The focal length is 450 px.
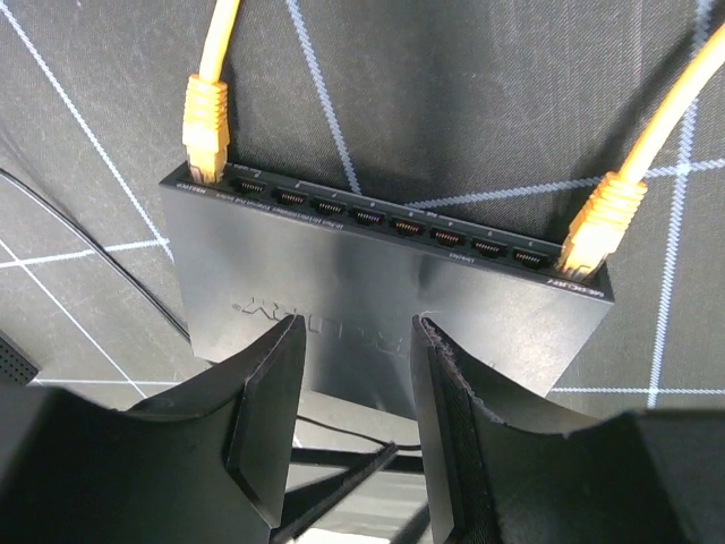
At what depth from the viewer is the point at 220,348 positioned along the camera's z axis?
0.210 metres

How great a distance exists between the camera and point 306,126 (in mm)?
154

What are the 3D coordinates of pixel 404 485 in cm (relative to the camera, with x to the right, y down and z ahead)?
(2.8, 14.7, 30.3)

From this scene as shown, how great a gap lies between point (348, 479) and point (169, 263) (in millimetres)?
136

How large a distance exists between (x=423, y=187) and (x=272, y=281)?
0.221 feet

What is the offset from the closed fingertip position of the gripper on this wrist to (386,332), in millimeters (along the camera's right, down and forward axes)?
(12, 6, 27)

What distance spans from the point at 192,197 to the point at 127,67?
53 millimetres

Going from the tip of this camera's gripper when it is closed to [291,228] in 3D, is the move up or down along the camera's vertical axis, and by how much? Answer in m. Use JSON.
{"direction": "up", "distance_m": 0.033}

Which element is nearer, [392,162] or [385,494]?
[392,162]

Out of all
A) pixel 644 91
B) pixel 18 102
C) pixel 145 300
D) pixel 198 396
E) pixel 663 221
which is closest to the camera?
pixel 198 396

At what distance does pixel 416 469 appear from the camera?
290mm

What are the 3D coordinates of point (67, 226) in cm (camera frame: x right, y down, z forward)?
(-14.9, -2.3, 22.0)

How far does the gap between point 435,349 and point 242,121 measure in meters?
0.106

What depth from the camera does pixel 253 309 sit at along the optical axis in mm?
186

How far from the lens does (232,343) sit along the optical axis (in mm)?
205

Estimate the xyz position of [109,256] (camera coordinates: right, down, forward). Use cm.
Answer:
(-13.2, -0.8, 22.7)

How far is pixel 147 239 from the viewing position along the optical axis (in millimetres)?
211

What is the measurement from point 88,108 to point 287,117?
8.3 cm

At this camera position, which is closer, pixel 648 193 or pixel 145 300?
pixel 648 193

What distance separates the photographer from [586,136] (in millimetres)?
133

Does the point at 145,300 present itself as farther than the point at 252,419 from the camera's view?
Yes

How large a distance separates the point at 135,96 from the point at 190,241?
0.187 feet

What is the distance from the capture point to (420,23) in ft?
0.409

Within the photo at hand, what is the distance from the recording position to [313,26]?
0.434 ft

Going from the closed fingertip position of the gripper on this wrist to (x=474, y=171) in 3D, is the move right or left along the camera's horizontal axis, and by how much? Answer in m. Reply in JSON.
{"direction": "right", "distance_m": 0.040}

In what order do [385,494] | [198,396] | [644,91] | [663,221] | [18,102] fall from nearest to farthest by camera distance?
[198,396]
[644,91]
[663,221]
[18,102]
[385,494]

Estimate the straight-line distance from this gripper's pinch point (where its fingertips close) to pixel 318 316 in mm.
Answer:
34
